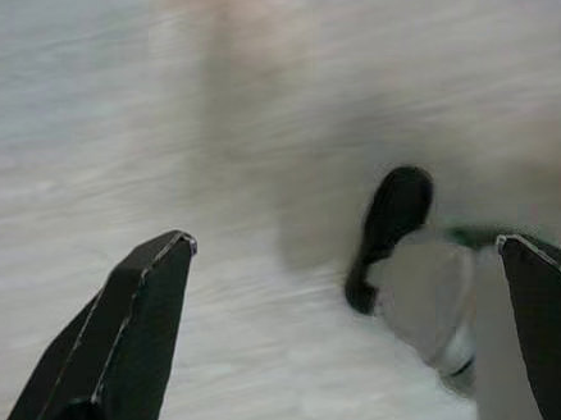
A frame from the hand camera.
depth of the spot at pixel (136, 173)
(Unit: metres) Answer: Around 0.640 m.
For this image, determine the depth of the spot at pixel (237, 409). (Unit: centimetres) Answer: Around 66.4 cm.
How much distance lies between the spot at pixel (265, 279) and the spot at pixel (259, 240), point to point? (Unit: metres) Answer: Around 0.049 m.
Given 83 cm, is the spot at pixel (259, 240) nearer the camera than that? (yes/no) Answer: Yes.
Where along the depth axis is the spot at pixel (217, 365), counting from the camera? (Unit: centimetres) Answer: Around 65.8 cm.
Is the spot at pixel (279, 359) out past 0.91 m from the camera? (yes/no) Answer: No.
